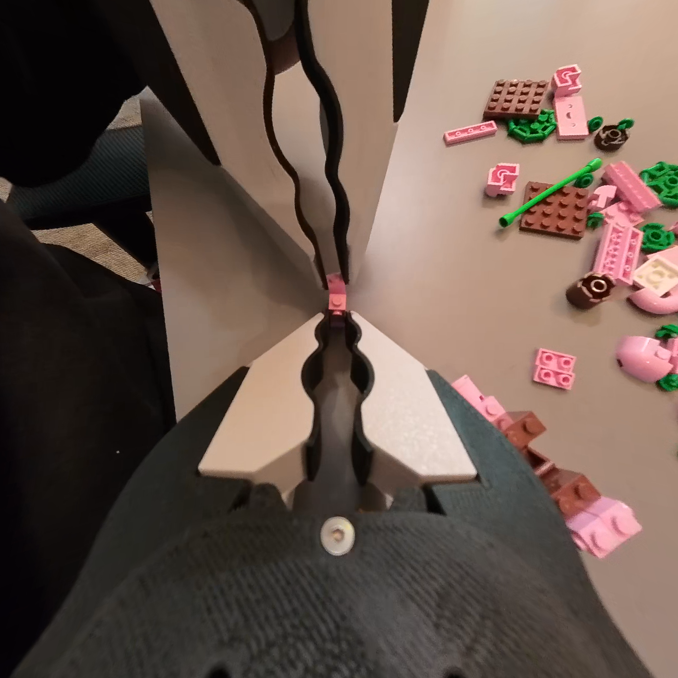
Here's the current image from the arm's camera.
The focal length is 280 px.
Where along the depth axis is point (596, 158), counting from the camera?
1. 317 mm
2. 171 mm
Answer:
2
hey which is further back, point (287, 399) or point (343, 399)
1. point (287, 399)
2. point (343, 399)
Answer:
2
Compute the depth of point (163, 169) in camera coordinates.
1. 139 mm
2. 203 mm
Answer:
2
